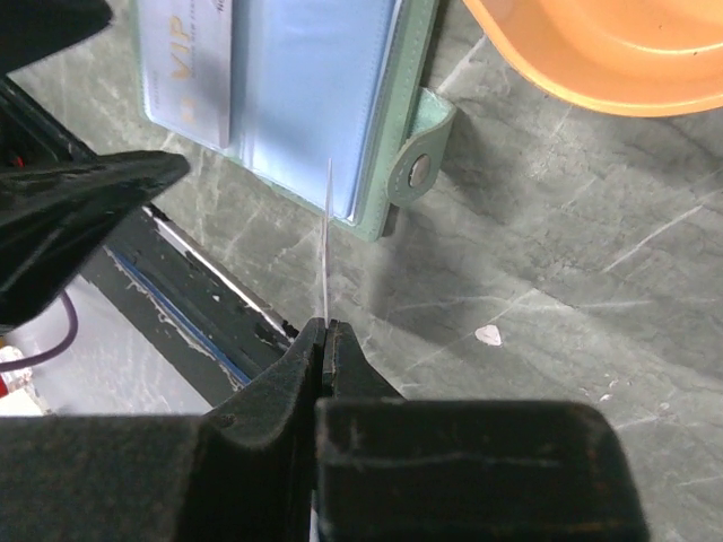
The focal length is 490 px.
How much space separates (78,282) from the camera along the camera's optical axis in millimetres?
426

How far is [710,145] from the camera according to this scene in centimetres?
12.4

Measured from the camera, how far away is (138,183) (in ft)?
0.50

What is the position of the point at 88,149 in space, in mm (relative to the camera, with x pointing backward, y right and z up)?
(-337, -191, 85)

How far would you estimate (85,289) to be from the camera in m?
0.42

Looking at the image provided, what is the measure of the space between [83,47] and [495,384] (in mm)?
299

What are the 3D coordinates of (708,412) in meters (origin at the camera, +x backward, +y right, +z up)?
(-0.148, 0.104, -0.042)

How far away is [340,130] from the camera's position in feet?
0.60

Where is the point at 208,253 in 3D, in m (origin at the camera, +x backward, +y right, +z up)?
(-0.285, -0.090, 0.010)

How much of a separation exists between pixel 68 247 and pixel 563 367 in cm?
17.4

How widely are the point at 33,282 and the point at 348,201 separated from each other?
0.11 metres

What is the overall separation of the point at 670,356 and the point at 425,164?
0.308 feet

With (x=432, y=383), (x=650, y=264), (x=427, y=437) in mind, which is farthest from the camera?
(x=432, y=383)

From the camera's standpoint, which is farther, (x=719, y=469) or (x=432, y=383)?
(x=432, y=383)

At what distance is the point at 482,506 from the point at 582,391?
0.525 feet

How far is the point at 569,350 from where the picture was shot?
168mm

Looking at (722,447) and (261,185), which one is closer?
(722,447)

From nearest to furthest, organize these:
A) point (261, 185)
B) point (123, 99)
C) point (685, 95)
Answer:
1. point (685, 95)
2. point (261, 185)
3. point (123, 99)

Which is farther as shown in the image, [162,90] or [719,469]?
[162,90]

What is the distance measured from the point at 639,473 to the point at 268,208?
185mm

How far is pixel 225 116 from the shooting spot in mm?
213

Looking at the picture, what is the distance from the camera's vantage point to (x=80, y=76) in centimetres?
30.0

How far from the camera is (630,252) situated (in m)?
0.14
